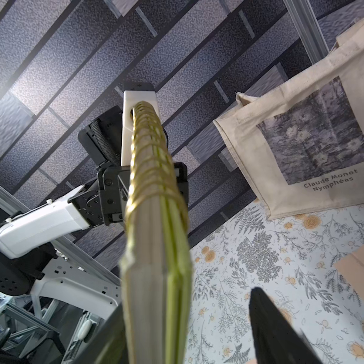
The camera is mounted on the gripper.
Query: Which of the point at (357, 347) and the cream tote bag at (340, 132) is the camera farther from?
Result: cream tote bag at (340, 132)
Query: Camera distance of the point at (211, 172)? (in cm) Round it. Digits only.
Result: 70
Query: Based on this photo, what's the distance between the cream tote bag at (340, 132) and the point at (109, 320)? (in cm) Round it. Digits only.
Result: 47
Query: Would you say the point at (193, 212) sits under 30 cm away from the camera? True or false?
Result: false
